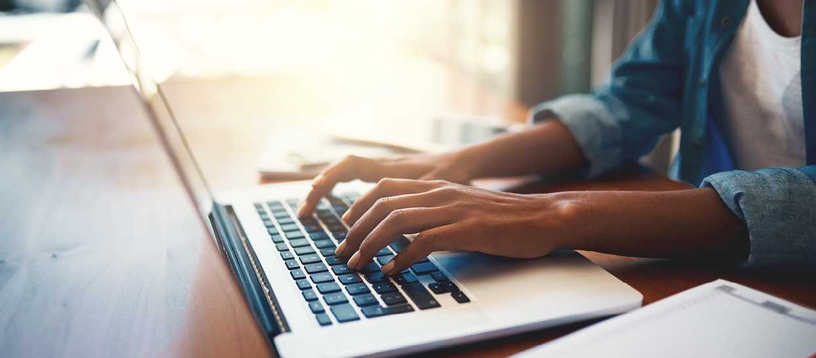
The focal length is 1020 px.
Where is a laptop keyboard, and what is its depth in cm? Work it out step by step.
Location: (338, 277)
Edge pixels: (254, 206), (465, 303)
Size in the image = sqrt((465 - 254)**2 + (303 - 206)**2) = 232 px
Actual size ~ 18.0 cm
Depth = focal length * actual size / size in the image = 1020 * 18.0 / 232 = 79.1 cm
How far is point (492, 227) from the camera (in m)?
0.810
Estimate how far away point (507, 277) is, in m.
0.792
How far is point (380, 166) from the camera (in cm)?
103.4
